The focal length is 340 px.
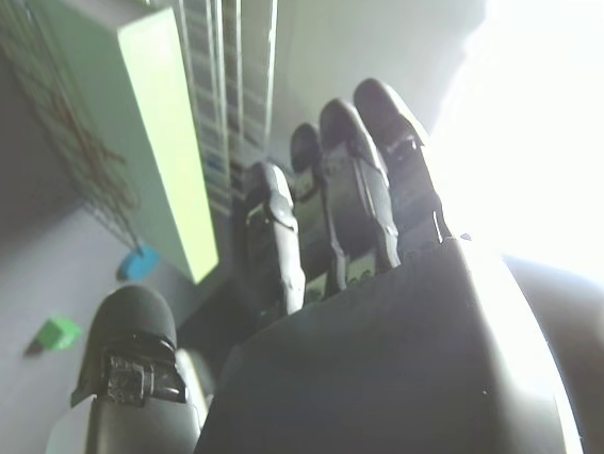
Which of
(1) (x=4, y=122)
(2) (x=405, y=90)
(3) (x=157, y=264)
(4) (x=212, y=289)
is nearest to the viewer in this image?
(1) (x=4, y=122)

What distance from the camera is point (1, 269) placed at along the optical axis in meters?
0.336

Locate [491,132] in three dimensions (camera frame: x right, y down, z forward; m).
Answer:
(0.194, -0.096, 0.348)

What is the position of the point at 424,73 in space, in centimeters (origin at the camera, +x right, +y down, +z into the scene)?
(12.3, -15.5, 34.5)

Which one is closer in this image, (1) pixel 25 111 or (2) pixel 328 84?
(1) pixel 25 111

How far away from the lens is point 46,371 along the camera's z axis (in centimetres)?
48.8

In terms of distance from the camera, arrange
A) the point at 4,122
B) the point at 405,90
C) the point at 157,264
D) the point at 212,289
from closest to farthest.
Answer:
the point at 4,122 < the point at 405,90 < the point at 157,264 < the point at 212,289

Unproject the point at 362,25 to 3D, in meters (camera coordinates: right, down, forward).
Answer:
(0.061, -0.202, 0.348)

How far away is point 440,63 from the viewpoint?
0.333 m

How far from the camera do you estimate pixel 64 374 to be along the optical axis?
52.9cm

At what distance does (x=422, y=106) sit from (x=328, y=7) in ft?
0.452

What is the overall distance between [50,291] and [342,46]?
0.429 meters

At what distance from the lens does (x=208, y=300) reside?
2.633 ft

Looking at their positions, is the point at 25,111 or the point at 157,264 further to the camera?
the point at 157,264

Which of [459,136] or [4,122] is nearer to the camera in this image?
[4,122]

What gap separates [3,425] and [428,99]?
69.3 cm

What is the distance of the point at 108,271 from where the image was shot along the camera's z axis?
1.521ft

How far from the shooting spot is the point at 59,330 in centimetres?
44.4

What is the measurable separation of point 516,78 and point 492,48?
0.116 ft

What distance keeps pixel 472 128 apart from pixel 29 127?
402mm

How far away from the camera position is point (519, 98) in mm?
319

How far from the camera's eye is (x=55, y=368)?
50.2 centimetres

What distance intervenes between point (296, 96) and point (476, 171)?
0.763 feet
